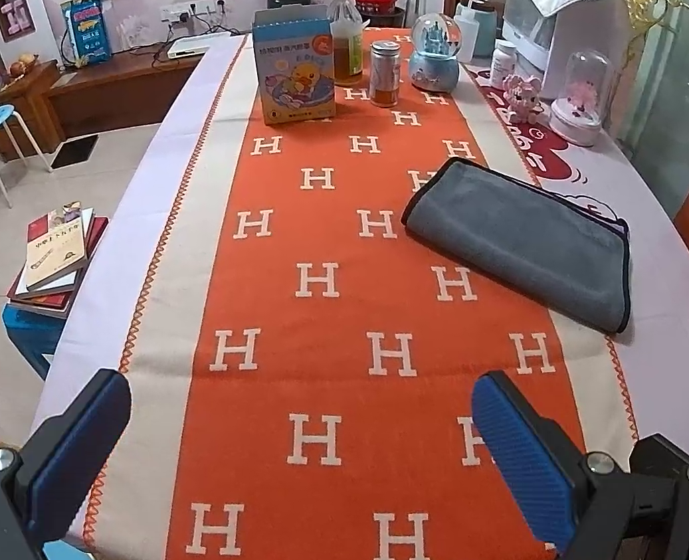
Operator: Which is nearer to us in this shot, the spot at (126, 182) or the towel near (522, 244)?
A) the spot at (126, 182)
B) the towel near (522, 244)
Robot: B)
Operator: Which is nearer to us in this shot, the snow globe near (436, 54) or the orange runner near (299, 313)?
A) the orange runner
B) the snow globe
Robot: A)
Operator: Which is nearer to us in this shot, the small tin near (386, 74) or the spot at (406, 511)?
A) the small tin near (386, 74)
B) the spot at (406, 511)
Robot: B)
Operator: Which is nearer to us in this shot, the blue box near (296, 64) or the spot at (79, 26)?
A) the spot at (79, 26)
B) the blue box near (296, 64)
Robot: B)
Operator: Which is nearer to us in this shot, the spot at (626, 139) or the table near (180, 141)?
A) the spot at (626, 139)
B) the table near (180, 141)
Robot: B)
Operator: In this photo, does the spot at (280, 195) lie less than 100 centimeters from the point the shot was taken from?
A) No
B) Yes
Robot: B)
